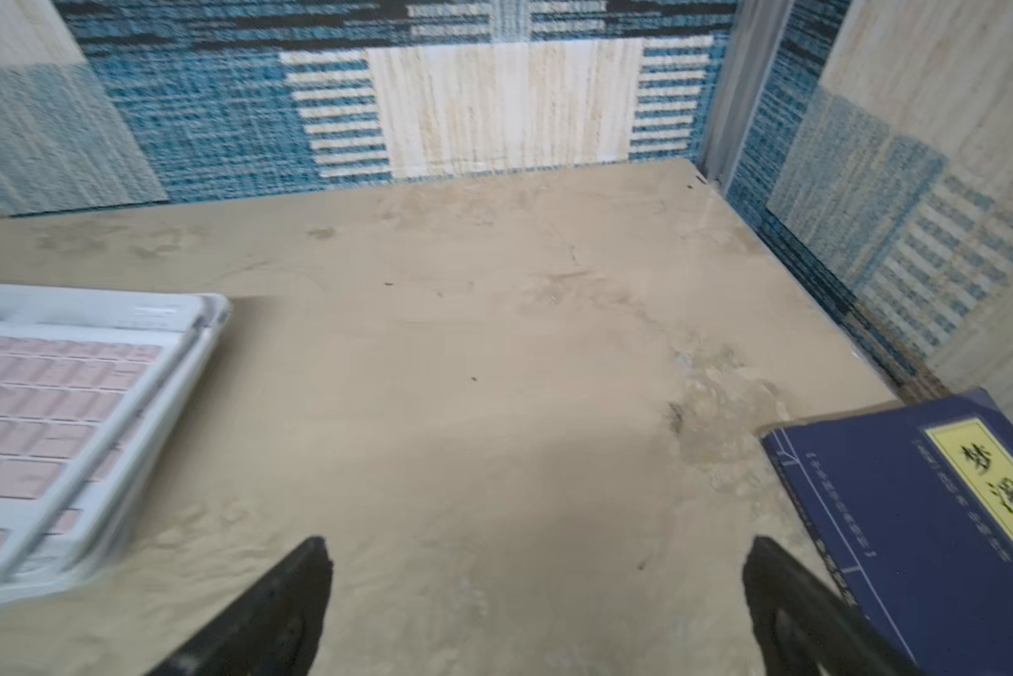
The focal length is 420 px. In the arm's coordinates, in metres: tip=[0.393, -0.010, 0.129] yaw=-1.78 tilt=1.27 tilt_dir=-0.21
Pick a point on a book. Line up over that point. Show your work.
Book: at (960, 539)
Going straight down, the gripper lands at: (538, 675)
Gap right in the picture ~ 0.203 m
Gap up in the picture ~ 0.049 m
Picture right, in the arm's axes = (cos(yaw), sin(yaw)) = (cos(-1.78), sin(-1.78)) = (-0.208, -0.978)
Picture up, in the arm's axes = (-sin(yaw), cos(yaw)) = (0.978, -0.208)
Move = gap right * picture right + gap up * picture up = 0.203 * (-0.208, -0.978) + 0.049 * (0.978, -0.208) = (0.006, -0.209) m
New position = tip + move = (0.393, -0.010) + (0.006, -0.209) = (0.399, -0.219) m
Length of the move = sqrt(0.006**2 + (-0.209)**2) = 0.209 m
Lined up to begin with (within 0.02 m)? 0.209 >= 0.02, so no
